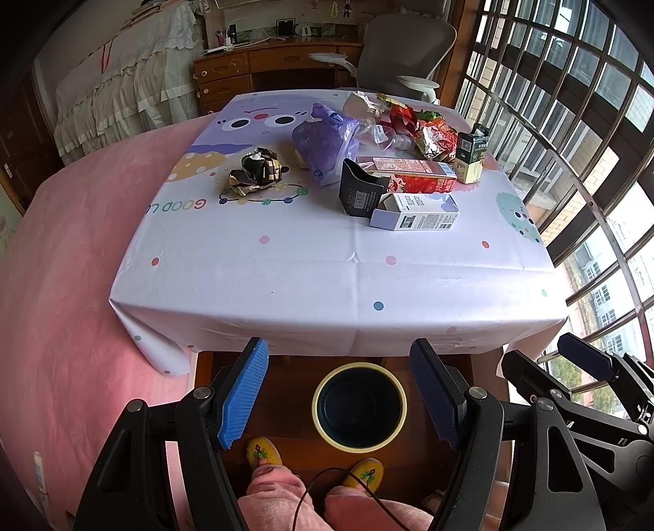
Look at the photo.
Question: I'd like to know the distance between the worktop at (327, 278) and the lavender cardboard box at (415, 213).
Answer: 12.8 cm

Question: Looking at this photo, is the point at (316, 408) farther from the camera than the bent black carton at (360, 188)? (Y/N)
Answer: Y

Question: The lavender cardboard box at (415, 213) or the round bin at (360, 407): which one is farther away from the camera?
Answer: the round bin

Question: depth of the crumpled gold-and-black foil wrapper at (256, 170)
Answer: 29.0 cm

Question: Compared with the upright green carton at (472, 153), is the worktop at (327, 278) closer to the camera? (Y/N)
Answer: Y

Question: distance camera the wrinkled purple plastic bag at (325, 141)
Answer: 30.0 cm

